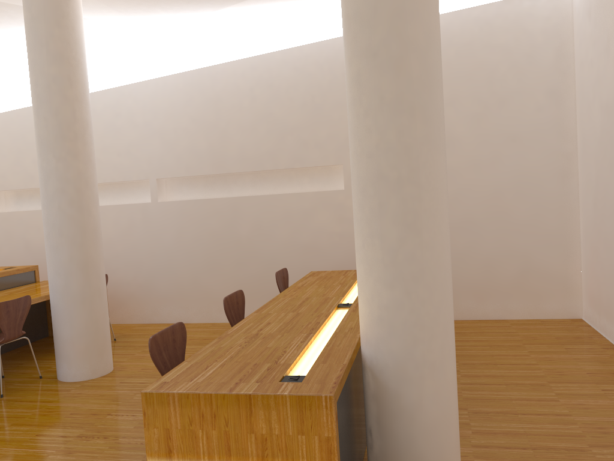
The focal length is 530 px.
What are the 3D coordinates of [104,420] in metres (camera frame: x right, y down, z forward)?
(-1.28, 1.20, 3.35)

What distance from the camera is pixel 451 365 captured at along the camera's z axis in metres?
2.33

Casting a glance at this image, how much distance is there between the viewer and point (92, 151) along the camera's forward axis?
4.27 meters

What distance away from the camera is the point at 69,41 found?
4.08m

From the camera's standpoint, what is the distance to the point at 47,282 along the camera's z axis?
5.64 meters

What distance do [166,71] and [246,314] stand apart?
2847 mm

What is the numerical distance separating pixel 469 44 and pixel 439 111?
3304mm

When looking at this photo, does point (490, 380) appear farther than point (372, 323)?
Yes

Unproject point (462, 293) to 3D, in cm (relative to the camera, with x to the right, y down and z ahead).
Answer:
(156, 63, 532)

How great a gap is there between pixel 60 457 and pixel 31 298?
6.90 ft

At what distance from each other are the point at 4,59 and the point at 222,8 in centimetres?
306

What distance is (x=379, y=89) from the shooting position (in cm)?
220

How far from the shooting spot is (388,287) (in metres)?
2.26

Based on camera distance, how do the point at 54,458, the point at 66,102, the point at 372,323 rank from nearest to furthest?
the point at 372,323 < the point at 54,458 < the point at 66,102

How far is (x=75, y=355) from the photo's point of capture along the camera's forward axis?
4.15 m

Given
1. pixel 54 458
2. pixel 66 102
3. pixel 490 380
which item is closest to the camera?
pixel 54 458

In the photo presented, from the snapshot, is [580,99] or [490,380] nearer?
[490,380]

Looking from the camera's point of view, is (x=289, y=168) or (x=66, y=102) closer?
(x=66, y=102)

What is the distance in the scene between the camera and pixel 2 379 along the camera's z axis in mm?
4340

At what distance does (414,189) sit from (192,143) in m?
4.08

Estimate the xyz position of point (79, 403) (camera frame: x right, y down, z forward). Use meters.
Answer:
(-1.58, 1.20, 3.69)

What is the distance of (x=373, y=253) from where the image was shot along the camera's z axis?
2.29 m

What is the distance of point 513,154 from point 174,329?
3.76 m
